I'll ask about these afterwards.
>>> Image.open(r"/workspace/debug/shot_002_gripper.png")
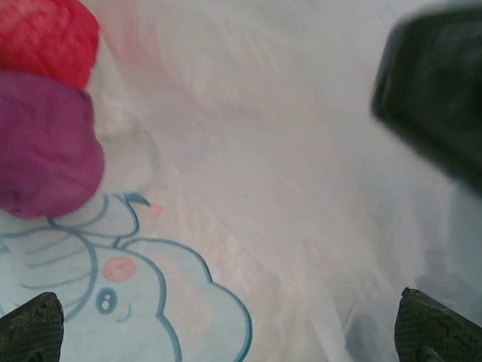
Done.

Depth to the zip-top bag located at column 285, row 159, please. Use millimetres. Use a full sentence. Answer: The depth of the zip-top bag located at column 285, row 159 is 442 millimeters.
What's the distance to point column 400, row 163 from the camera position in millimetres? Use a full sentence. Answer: The camera's distance to point column 400, row 163 comes out to 589 millimeters.
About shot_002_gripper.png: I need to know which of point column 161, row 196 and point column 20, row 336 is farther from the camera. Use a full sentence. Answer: Between point column 161, row 196 and point column 20, row 336, the more distant from the lens is point column 161, row 196.
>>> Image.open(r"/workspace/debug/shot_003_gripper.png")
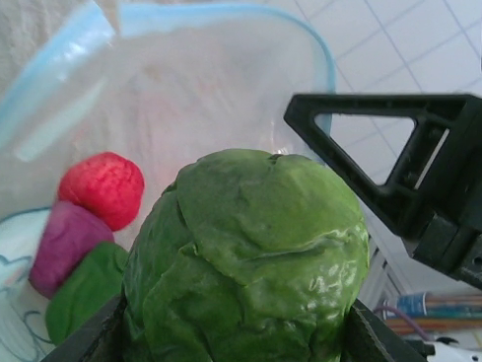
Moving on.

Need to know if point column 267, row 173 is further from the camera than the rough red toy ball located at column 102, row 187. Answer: No
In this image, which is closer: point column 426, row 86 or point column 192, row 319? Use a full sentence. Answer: Checking point column 426, row 86 against point column 192, row 319, the one with less depth is point column 192, row 319.
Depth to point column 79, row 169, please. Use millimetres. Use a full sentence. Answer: Point column 79, row 169 appears at a camera distance of 320 millimeters.
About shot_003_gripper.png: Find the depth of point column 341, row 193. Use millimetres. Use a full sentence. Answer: The depth at point column 341, row 193 is 83 millimeters.
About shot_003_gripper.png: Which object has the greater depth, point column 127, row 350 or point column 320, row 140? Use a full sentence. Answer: Comparing point column 127, row 350 with point column 320, row 140, the object at greater depth is point column 320, row 140.
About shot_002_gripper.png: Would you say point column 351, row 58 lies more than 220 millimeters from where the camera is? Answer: Yes
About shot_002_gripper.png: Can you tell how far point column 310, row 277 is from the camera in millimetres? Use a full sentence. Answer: The z-distance from the camera to point column 310, row 277 is 417 millimeters.
